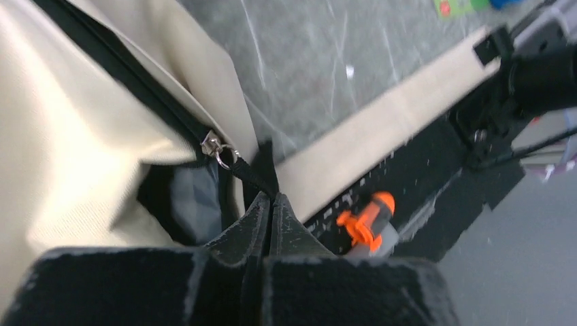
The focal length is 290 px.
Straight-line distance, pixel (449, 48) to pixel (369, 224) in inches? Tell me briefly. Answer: Just about 8.1 inches.
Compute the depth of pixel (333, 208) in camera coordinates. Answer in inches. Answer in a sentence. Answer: The camera is 10.0 inches from pixel (333, 208).
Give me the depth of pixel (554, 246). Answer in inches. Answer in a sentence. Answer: It's 13.2 inches away.
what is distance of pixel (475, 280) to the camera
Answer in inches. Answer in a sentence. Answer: The camera is 11.7 inches from pixel (475, 280).
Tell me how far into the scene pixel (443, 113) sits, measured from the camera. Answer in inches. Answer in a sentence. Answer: Pixel (443, 113) sits about 11.5 inches away.
